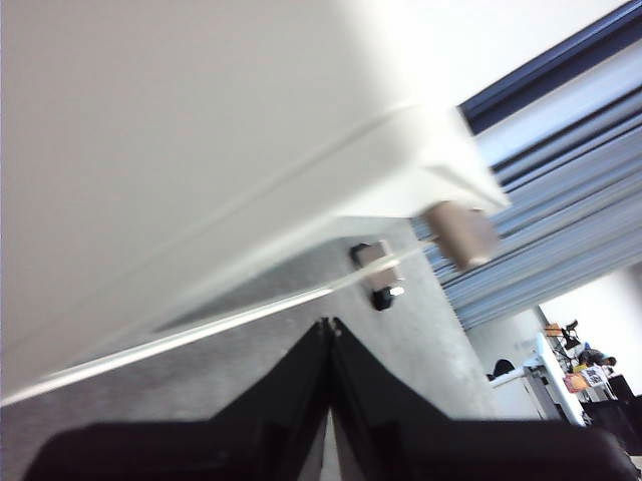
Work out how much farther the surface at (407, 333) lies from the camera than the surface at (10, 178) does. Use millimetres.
541

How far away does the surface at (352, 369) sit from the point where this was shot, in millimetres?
97

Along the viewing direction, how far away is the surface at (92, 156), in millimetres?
127

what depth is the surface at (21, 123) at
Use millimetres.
135

